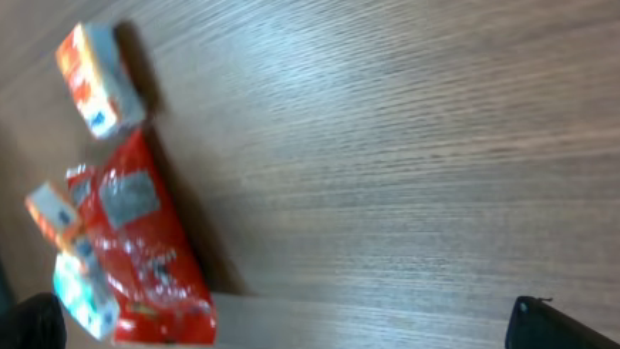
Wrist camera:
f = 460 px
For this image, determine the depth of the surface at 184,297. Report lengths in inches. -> Close to 13.1 in.
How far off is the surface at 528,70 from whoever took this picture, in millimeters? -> The surface at 528,70 sits about 199 mm away.
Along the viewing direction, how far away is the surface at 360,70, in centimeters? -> That's 23.9 cm.
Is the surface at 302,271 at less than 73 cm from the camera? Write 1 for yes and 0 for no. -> 1
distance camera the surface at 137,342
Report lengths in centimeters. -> Around 36.9 cm.
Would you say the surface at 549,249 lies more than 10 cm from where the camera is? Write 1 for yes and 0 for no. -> 1
